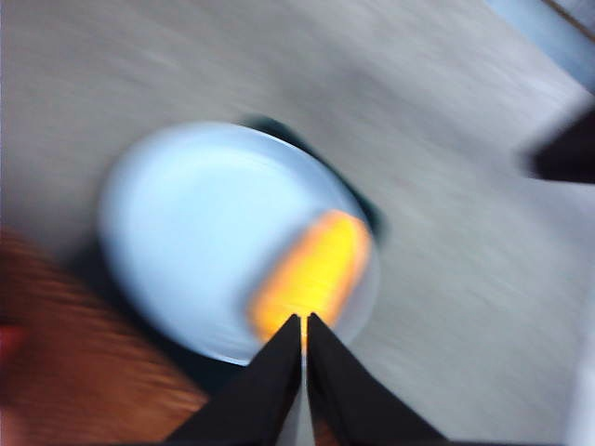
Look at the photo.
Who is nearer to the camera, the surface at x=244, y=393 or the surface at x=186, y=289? The surface at x=244, y=393
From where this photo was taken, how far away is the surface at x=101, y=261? 0.306 meters
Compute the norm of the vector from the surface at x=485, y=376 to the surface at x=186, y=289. 0.279 meters
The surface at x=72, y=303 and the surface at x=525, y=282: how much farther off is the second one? 0.222 meters
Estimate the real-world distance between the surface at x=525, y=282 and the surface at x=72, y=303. 0.436 meters
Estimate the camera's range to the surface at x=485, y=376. 0.389 meters
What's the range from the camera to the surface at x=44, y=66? 0.380 meters
